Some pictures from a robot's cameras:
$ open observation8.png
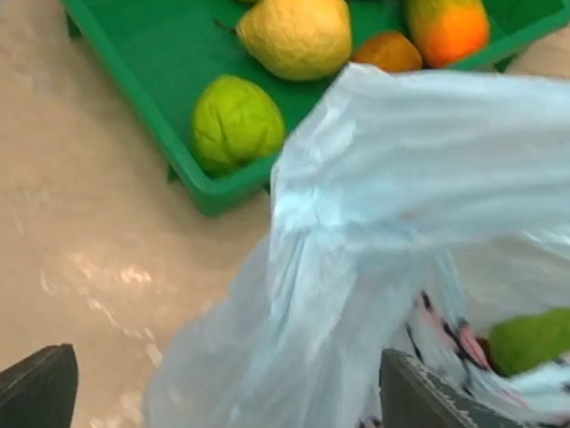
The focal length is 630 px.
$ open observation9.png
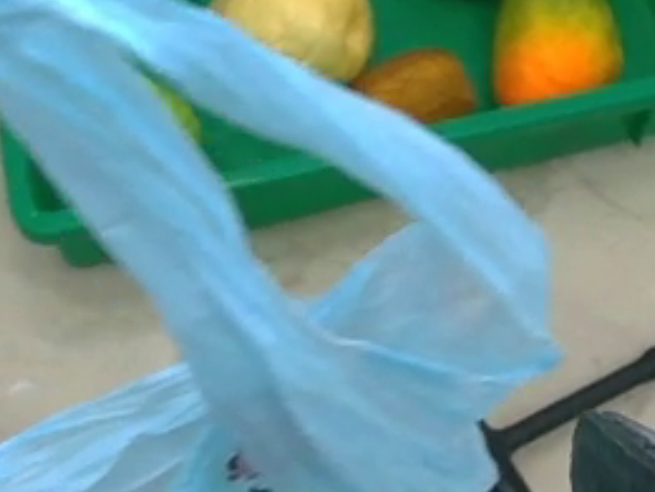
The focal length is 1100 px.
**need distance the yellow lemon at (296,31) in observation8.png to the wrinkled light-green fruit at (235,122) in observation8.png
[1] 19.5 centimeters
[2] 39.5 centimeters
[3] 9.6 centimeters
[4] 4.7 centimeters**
3

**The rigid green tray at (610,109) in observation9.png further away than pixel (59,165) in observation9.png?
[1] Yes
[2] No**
1

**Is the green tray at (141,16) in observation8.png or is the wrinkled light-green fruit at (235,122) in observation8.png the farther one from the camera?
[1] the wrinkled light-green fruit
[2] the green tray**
2

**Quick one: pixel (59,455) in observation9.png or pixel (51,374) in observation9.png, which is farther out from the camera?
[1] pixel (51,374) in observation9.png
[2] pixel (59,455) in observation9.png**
1

